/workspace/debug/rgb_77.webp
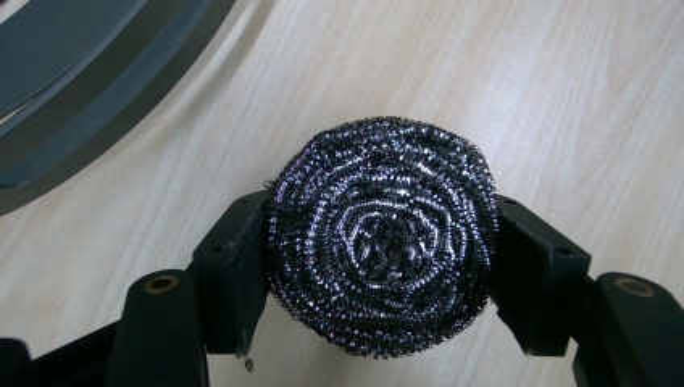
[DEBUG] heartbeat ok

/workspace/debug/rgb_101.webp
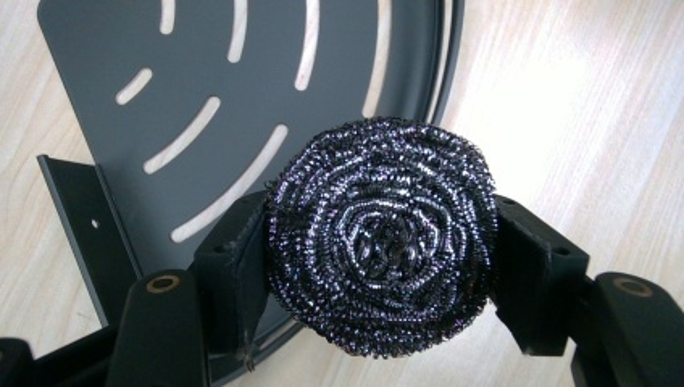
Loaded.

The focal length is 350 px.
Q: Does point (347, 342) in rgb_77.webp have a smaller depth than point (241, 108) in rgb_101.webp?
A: yes
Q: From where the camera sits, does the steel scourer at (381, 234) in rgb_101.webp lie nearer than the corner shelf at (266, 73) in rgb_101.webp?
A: yes
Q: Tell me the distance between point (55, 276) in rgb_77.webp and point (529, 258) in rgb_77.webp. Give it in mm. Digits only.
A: 165
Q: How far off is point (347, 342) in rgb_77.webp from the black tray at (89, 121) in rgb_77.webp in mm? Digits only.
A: 114
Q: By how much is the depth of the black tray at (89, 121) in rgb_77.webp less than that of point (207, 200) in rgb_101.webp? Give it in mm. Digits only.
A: 71
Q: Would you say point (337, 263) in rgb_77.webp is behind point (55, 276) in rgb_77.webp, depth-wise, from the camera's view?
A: no
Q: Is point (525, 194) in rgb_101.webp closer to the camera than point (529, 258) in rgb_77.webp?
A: no
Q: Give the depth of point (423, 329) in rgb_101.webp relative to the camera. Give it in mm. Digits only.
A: 83
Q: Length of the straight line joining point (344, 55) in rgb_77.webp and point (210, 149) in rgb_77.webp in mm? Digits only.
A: 68
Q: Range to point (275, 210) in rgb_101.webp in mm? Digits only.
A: 86
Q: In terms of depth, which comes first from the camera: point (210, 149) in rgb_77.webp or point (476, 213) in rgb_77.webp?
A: point (476, 213) in rgb_77.webp
